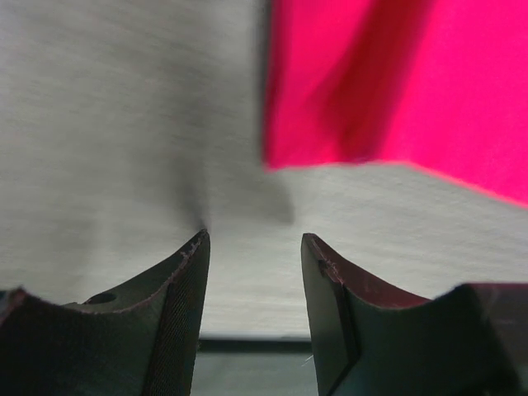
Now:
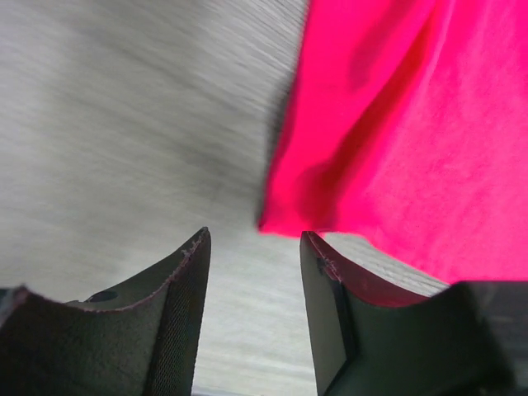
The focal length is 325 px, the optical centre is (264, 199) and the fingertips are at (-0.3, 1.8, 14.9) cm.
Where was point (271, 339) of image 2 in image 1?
[289, 278]
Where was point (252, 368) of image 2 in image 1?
[271, 309]
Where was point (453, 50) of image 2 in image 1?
out of view
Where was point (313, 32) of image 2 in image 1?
out of view
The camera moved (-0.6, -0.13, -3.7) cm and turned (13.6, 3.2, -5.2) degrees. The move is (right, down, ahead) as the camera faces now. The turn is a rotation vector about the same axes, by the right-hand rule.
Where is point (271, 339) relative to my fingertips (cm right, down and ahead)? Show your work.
In image 1: (289, 278)
Lens distortion: small
Corrected for the turn = (289, 278) rotated by (-13.6, -3.2, 5.2) degrees = (261, 367)
Parallax in y = 367 - 339 = 28 px
Pixels from centre = 367 - 199 = 168 px
Depth = (focal length × move down - pixels from centre × move ahead) / parallax = (325 × (-0.13) - 168 × (-3.7)) / 28 = (-42.25 - (-621.6)) / 28 = 579.35 / 28 = 20.7 cm
Right of the camera = (x - centre x) × depth / focal length = (271 - 264) × 20.7 / 325 = 0.4 cm
Down from the camera = (y - centre y) × depth / focal length = (339 - 199) × 20.7 / 325 = 8.9 cm
From the fingertips = (right, down, depth) - fingertips = (0.4, 8.9, 20.7) - (-0.3, 1.8, 14.9) = (0.7, 7.1, 5.8) cm
Is that point where the fingertips would close? no
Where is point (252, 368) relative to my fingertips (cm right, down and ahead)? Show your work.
In image 1: (271, 309)
Lens distortion: small
Corrected for the turn = (271, 309) rotated by (-13.6, -3.2, 5.2) degrees = (238, 404)
Parallax in y = 404 - 368 = 36 px
Pixels from centre = 404 - 199 = 205 px
Depth = (focal length × move down - pixels from centre × move ahead) / parallax = (325 × (-0.13) - 205 × (-3.7)) / 36 = (-42.25 - (-758.5)) / 36 = 716.25 / 36 = 19.9 cm
Right of the camera = (x - centre x) × depth / focal length = (252 - 264) × 19.9 / 325 = -0.7 cm
Down from the camera = (y - centre y) × depth / focal length = (368 - 199) × 19.9 / 325 = 10.3 cm
From the fingertips = (right, down, depth) - fingertips = (-0.7, 10.3, 19.9) - (-0.3, 1.8, 14.9) = (-0.4, 8.5, 5.0) cm
Is that point where the fingertips would close? no
